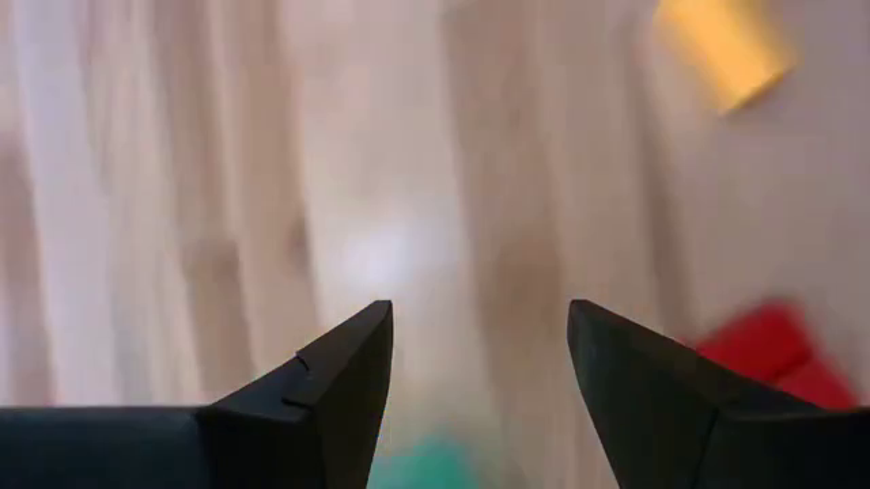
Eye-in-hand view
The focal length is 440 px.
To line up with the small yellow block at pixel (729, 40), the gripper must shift right.
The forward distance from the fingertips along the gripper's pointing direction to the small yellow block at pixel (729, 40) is 4 in.
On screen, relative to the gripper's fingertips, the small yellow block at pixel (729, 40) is higher.
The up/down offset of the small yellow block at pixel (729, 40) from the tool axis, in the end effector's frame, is 3 in up.
